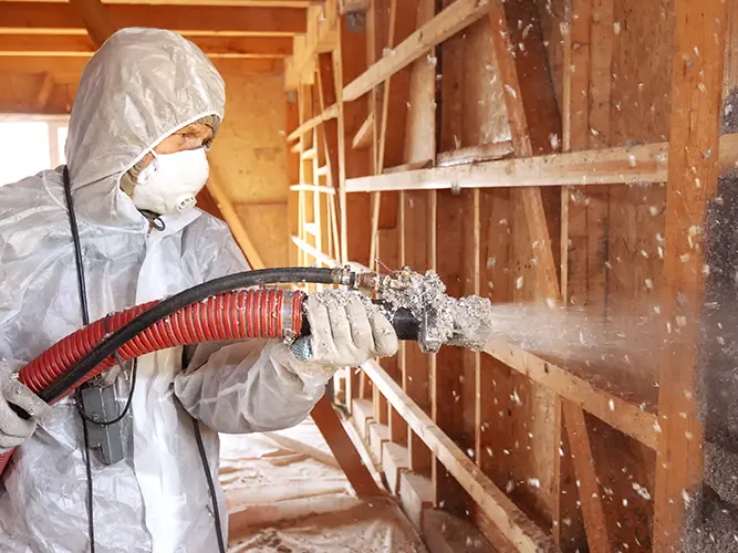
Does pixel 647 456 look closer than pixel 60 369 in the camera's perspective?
No

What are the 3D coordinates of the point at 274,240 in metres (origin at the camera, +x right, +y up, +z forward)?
(-1.03, 0.39, 7.64)

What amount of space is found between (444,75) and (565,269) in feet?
3.99

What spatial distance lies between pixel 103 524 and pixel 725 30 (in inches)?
55.4

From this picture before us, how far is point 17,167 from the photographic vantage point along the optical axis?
1342 cm

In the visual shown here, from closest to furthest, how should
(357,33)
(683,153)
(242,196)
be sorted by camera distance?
(683,153)
(357,33)
(242,196)

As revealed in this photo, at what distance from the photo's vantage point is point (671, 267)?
3.90 ft

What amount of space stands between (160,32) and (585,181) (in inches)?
37.4

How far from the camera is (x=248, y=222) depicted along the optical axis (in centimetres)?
755

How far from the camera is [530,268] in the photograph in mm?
2258

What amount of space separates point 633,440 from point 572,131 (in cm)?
80

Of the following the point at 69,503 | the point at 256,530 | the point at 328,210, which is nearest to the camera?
the point at 69,503

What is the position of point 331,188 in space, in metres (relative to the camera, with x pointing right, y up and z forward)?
(-0.25, 0.57, 4.57)

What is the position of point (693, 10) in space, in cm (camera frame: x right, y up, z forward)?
(51, 42, 111)

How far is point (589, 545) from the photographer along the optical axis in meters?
1.75

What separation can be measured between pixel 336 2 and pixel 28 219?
2949mm

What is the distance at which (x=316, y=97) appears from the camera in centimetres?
570

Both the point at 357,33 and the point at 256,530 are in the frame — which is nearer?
the point at 256,530

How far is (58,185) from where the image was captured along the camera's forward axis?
142 cm

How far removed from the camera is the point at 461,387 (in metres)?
2.99

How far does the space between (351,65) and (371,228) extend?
0.90 metres

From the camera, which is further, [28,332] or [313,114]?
[313,114]

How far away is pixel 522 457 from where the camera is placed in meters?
2.45
